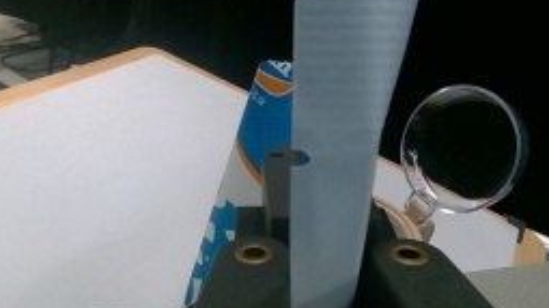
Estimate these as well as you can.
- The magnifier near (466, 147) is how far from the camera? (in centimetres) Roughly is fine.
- 30 cm
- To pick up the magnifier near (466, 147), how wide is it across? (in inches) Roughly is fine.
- 3 in
